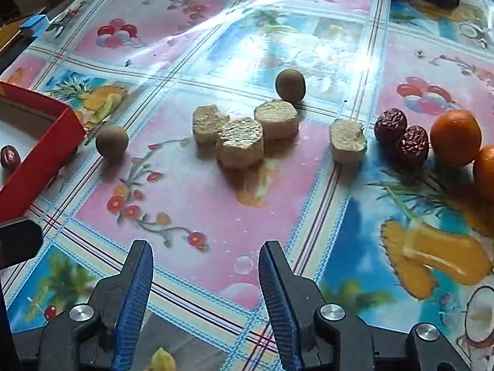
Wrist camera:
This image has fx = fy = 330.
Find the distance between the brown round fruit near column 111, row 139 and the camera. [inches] about 8.3 in
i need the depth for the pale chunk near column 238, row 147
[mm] about 181 mm
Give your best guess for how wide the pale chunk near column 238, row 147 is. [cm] about 2.6 cm
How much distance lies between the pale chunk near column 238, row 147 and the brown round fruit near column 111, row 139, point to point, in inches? about 3.3 in
